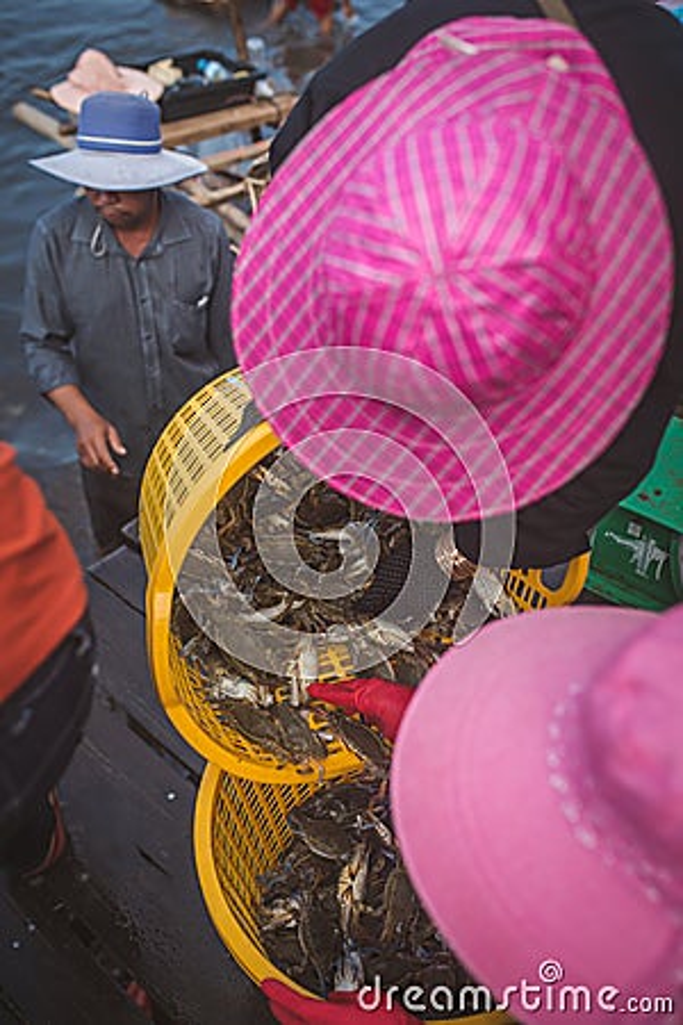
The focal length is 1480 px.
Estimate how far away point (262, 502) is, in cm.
161.9
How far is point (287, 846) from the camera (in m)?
1.784
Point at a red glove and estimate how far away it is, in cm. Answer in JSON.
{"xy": [367, 700], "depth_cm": 154.2}
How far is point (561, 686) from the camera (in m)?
1.139
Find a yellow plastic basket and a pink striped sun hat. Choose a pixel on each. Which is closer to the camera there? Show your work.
Yellow plastic basket: at (174, 531), depth ≈ 139.5 cm
Pink striped sun hat: at (461, 274), depth ≈ 114.7 cm
Compare the depths: 114.7 < 139.5
Closer: pink striped sun hat
